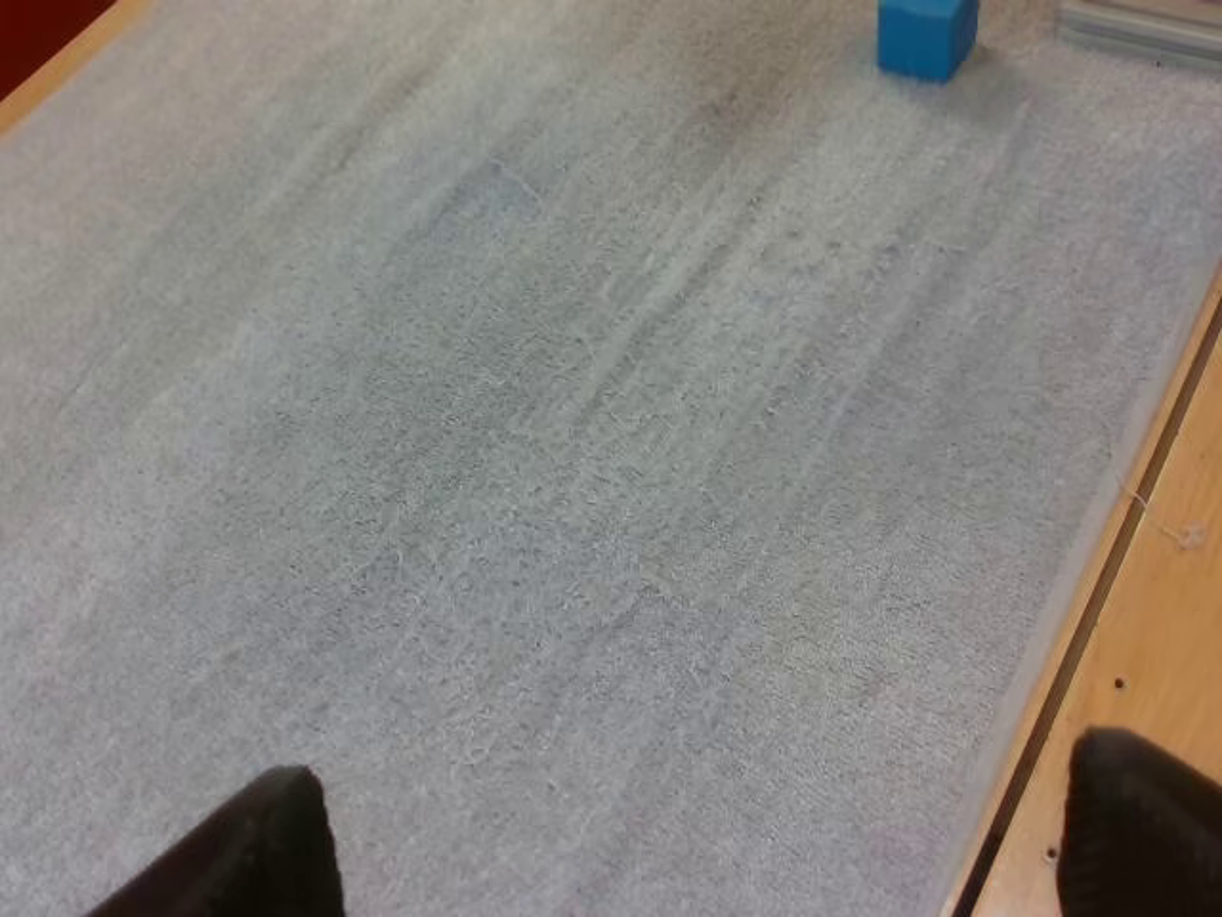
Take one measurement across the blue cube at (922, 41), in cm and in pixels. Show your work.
Real size ≈ 4.9 cm
Edge pixels: (879, 41), (974, 41)
Size in pixels = 974 - 879 = 95 px
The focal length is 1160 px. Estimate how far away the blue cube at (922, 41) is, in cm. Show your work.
Depth = focal length · real size / size in pixels = 1160 · 4.9 / 95 = 59.8 cm
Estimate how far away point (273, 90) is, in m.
0.692
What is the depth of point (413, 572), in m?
0.490
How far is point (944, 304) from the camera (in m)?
0.526
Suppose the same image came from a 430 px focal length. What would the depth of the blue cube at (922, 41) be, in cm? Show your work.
Depth = focal length · real size / size in pixels = 430 · 4.9 / 95 = 22.2 cm
